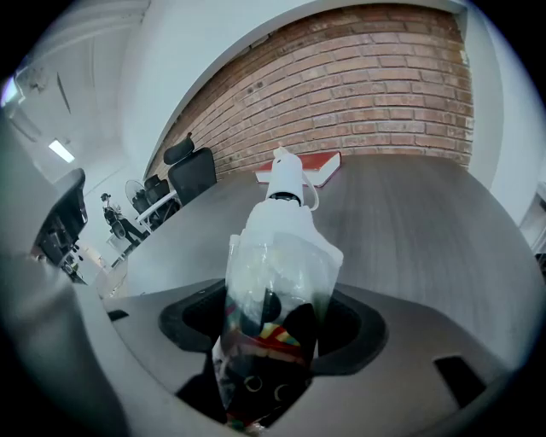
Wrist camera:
**Distance of the point at column 377, row 265 from the lens? (in centimeters) Answer in a sentence.**
The depth is 13.8cm.

**The point at column 173, row 228 — depth? (in centimeters) Tell me briefly.**
46.9cm or so.

**The point at column 352, row 244 or the point at column 254, row 196: which one is nearer the camera? Answer in a sentence.**
That's the point at column 352, row 244.

